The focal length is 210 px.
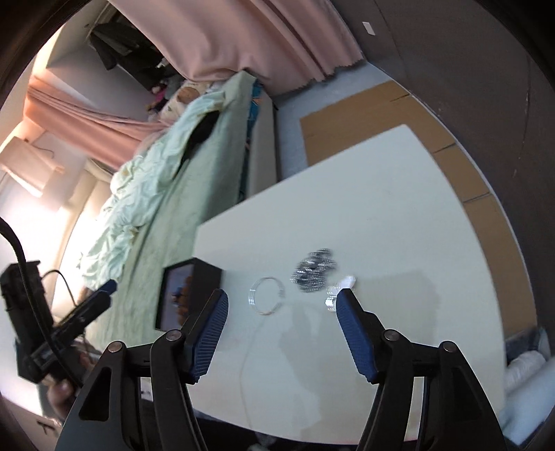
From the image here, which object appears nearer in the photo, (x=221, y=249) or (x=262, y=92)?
(x=221, y=249)

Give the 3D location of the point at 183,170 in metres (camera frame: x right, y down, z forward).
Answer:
(-0.355, -0.250, 0.699)

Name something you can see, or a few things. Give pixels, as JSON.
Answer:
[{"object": "thin ring", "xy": [266, 295]}]

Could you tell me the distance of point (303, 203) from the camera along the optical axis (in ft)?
0.960

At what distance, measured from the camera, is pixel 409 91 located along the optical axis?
30.71 inches

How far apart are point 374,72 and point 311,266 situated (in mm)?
1505

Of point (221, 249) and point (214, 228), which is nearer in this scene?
point (221, 249)

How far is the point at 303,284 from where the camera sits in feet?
0.788

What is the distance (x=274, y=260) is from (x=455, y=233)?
0.720 feet

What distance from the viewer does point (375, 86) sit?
3.125ft

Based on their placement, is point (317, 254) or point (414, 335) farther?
point (317, 254)

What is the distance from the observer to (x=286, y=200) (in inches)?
12.41

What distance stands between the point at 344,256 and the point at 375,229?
4.5cm

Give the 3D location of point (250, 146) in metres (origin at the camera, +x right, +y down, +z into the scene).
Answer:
(-0.128, -0.386, 0.837)

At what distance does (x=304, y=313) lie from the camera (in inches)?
8.86

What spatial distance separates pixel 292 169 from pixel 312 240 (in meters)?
0.865

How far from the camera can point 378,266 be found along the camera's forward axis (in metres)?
0.197

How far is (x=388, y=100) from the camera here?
84.8cm
